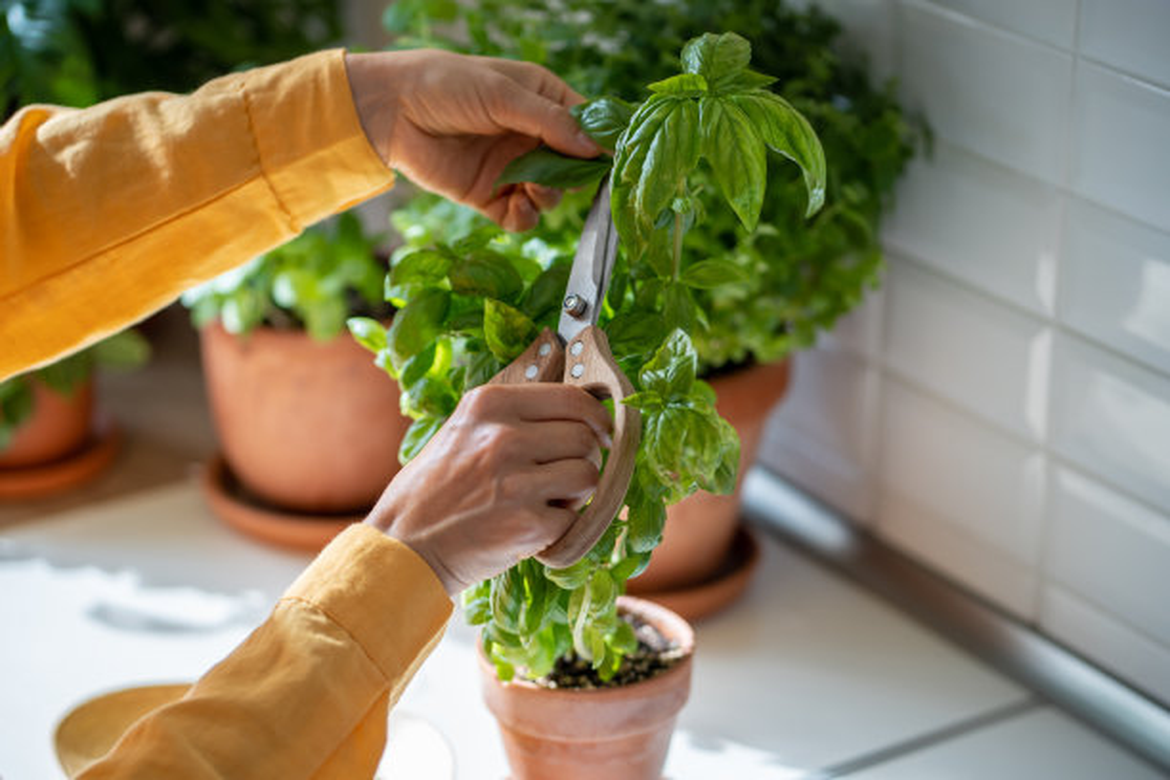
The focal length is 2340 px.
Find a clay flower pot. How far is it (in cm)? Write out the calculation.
Pixel: (708, 511)
Edges: (670, 591), (771, 364)
Span in the image = sqrt((771 - 670)^2 + (591 - 364)^2) = 248 px
Real span ≈ 16.2 cm
Depth = focal length * real span / span in the image = 2340 * 16.2 / 248 = 152.9 cm
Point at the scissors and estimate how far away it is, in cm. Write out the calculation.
Pixel: (589, 375)
Edges: (585, 551), (601, 184)
Span in the image = sqrt((601 - 585)^2 + (551 - 184)^2) = 367 px
Real span ≈ 18.3 cm
Depth = focal length * real span / span in the image = 2340 * 18.3 / 367 = 116.7 cm
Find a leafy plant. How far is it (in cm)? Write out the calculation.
Pixel: (637, 320)
Edges: (494, 658), (700, 39)
Span in the image = sqrt((700 - 494)^2 + (658 - 39)^2) = 652 px
Real span ≈ 33.5 cm
Depth = focal length * real span / span in the image = 2340 * 33.5 / 652 = 120.2 cm
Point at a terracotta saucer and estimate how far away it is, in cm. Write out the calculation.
Pixel: (268, 515)
Edges: (201, 484), (331, 538)
Span in the image = sqrt((331 - 201)^2 + (538 - 484)^2) = 141 px
Real span ≈ 9.9 cm
Depth = focal length * real span / span in the image = 2340 * 9.9 / 141 = 164.3 cm
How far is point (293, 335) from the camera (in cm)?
162.2
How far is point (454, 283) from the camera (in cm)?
121.8
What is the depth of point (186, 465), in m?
1.799
